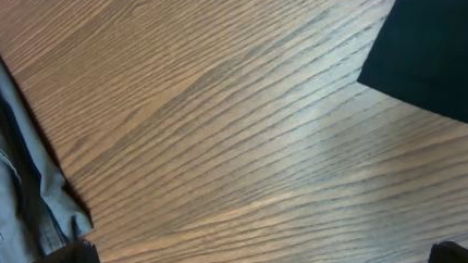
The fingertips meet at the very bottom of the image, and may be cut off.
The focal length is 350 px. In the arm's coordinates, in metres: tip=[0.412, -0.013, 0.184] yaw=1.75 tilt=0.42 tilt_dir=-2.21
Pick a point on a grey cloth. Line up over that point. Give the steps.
Grey cloth: at (0, 216)
Where the gripper would land: (335, 144)
Offset right in the image ≈ -0.377 m
Offset up in the image ≈ -0.108 m
Image right, in the arm's axes = (cos(yaw), sin(yaw)) = (cos(1.75), sin(1.75)) = (-0.178, 0.984)
Image up, in the arm's axes = (-sin(yaw), cos(yaw)) = (-0.984, -0.178)
Move = offset right · image right + offset up · image up = -0.377 · (-0.178, 0.984) + (-0.108) · (-0.984, -0.178) = (0.173, -0.352) m
Target = tip + move = (0.412, -0.013) + (0.173, -0.352) = (0.585, -0.365) m
Distance to move = √(0.173² + (-0.352)²) = 0.392 m
Already lined up (within 0.02 m)? 0.392 ≥ 0.02, so no
